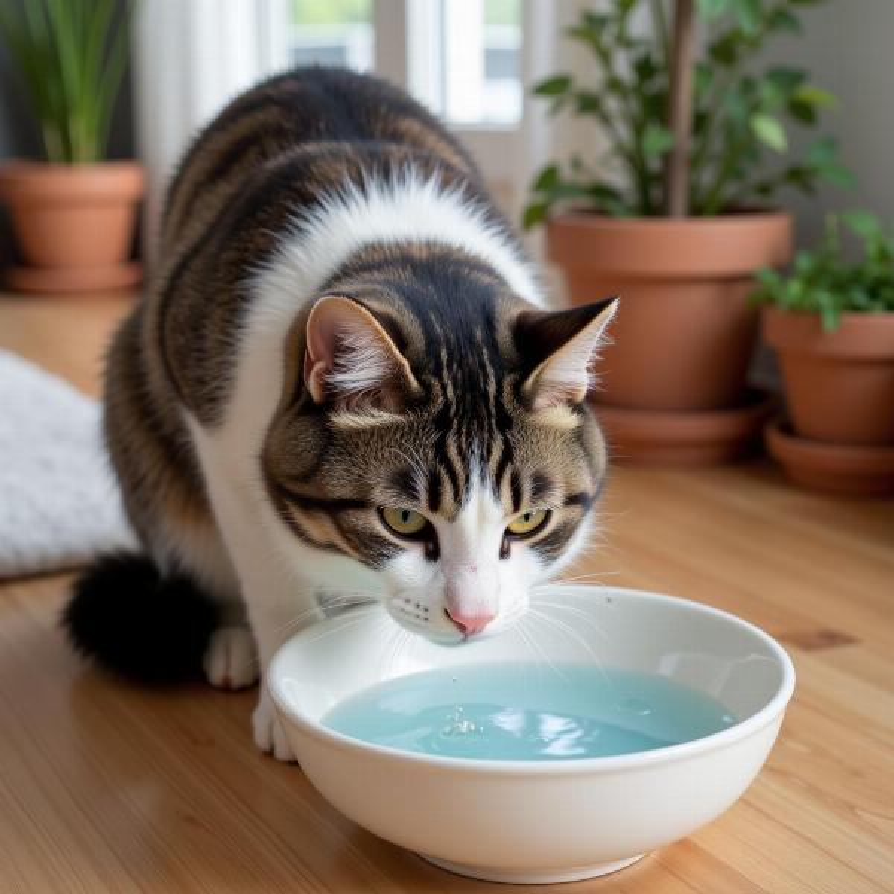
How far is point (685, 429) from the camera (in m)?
2.273
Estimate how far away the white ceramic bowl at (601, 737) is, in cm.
96.1
